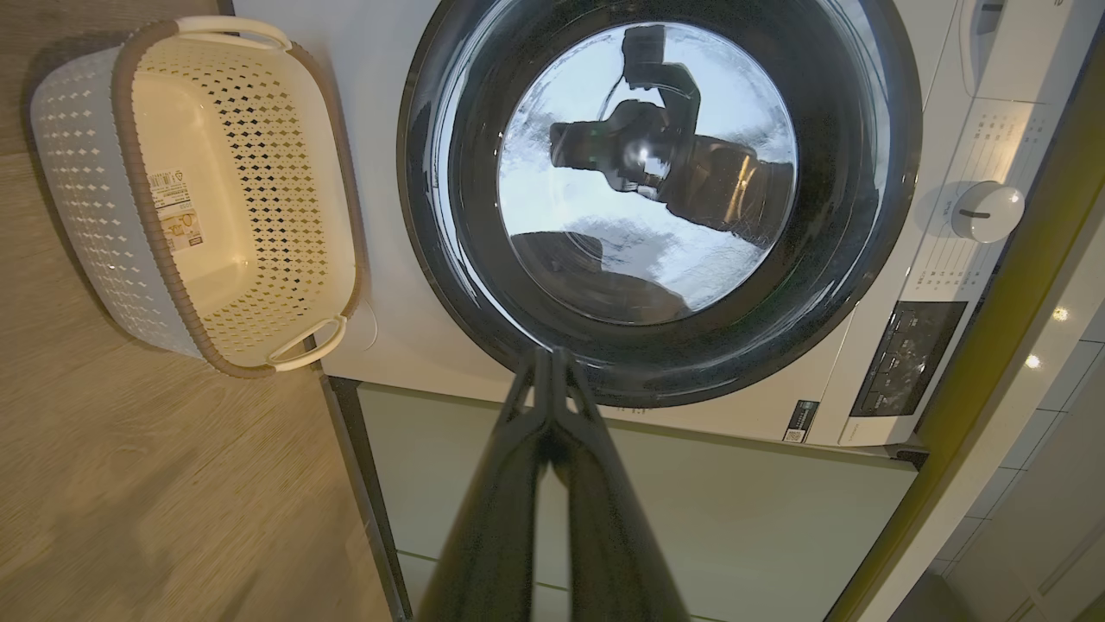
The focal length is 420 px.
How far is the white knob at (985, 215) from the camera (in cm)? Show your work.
Actual span ~ 5.4 cm
Opposite edges: (977, 241), (997, 182)
Span in pixels = sqrt((997 - 977)**2 + (241 - 182)**2) = 62 px
Distance = focal length * actual span / span in pixels = 420 * 5.4 / 62 = 36.6 cm
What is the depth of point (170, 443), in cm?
44.4
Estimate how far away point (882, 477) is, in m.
0.48
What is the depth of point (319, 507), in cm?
70.3
